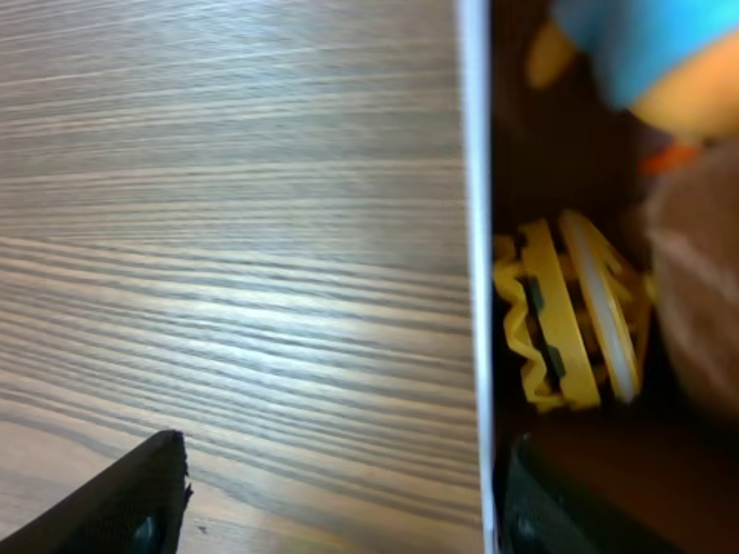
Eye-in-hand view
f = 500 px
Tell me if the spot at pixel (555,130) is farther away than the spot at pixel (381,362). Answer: Nope
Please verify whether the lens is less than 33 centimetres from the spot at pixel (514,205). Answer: Yep
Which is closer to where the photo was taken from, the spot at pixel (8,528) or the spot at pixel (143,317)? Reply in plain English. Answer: The spot at pixel (143,317) is nearer the lens.
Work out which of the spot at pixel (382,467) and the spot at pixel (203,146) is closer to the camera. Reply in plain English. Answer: The spot at pixel (203,146) is the nearer one.
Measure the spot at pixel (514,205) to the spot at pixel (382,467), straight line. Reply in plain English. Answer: ~12 centimetres
